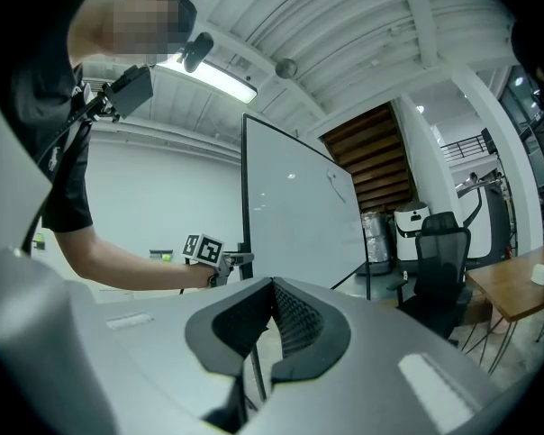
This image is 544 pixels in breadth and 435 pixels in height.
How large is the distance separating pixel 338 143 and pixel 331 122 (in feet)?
1.920

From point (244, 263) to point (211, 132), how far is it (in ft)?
7.559

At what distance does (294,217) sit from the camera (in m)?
0.585

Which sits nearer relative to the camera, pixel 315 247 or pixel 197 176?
pixel 315 247

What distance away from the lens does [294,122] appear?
6.097ft

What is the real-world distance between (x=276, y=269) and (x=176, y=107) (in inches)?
88.05

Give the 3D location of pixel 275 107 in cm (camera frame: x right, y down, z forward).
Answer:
(4.3, -152.0, 156.6)

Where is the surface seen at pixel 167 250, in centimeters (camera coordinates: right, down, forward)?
(-133.5, 43.5, 146.7)

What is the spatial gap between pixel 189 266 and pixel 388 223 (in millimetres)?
2948

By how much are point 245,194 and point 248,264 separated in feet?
0.771

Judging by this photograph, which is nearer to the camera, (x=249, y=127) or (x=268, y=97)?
(x=249, y=127)

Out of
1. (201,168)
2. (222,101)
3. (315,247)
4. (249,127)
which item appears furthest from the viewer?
(201,168)

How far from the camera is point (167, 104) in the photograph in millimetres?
1178

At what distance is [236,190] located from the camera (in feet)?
7.592

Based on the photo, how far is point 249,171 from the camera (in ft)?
1.611

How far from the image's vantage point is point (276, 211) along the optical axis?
531 mm

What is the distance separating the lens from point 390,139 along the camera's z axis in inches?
62.31

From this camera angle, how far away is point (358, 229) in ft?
3.394

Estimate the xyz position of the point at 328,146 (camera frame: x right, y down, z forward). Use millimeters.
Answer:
(981, -1233, 2094)

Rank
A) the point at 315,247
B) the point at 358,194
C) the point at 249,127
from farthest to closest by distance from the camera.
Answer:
1. the point at 358,194
2. the point at 315,247
3. the point at 249,127

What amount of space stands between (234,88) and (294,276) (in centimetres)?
157.4

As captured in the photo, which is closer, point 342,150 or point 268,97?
point 268,97

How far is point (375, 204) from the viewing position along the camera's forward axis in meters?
2.512
